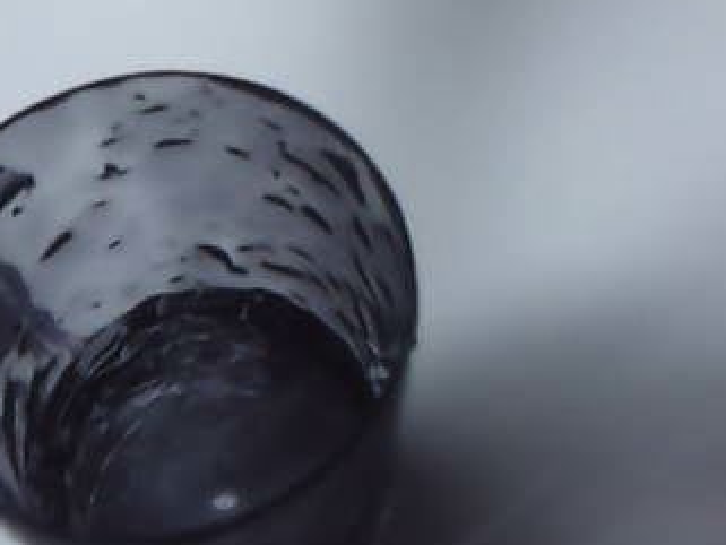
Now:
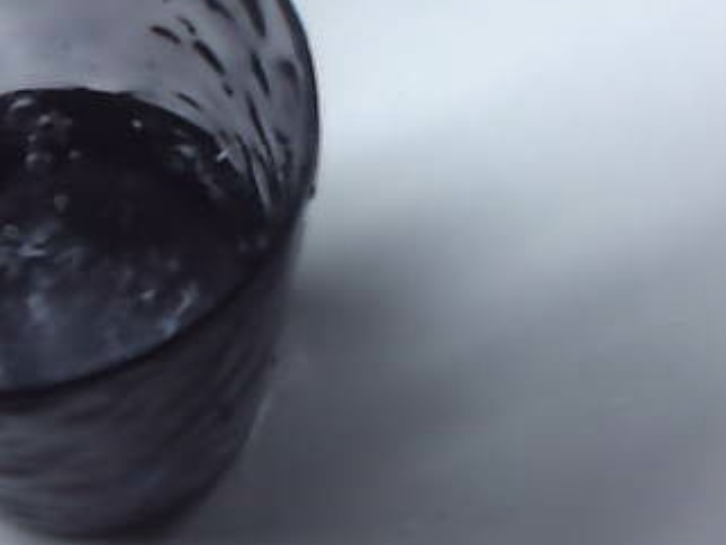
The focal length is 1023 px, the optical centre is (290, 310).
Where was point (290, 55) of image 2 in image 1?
[386, 221]
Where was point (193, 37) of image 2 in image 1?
[301, 201]
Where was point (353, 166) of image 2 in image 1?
[459, 292]
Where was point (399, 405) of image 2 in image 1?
[516, 519]
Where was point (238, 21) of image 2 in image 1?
[341, 192]
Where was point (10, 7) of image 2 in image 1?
[149, 191]
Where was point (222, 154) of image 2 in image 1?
[336, 299]
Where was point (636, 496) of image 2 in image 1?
out of view
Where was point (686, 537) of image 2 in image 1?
out of view
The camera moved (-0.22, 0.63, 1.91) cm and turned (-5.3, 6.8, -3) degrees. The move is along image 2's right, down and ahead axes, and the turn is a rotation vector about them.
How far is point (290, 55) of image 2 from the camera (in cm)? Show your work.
Same point in image 1: (386, 221)
Lens distortion: small
With the camera's turn undone = (386, 221) rotated by (5.3, -6.8, 3) degrees = (272, 127)
Disparity in y = 127 − 55 = 72 px
Pixels from centre = 127 − 310 = -183 px
Depth = (focal length × move down − pixels from centre × move ahead) / disparity = (1023 × 0.63 − (-183) × 1.91) / 72 = (644.49 − (-349.53)) / 72 = 994.02 / 72 = 13.8 cm
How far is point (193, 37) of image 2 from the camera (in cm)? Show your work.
Same point in image 1: (301, 201)
Lens distortion: small
With the camera's turn undone = (301, 201) rotated by (5.3, -6.8, 3) degrees = (187, 101)
Disparity in y = 101 − 37 = 64 px
Pixels from centre = 101 − 310 = -209 px
Depth = (focal length × move down − pixels from centre × move ahead) / disparity = (1023 × 0.63 − (-209) × 1.91) / 64 = (644.49 − (-399.19)) / 64 = 1043.68 / 64 = 16.3 cm
